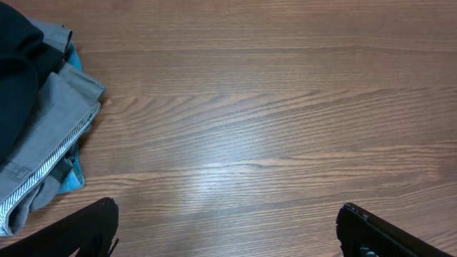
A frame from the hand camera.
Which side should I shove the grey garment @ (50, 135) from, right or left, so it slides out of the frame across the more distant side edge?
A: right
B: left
B
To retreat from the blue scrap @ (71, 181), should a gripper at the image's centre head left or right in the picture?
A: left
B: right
B
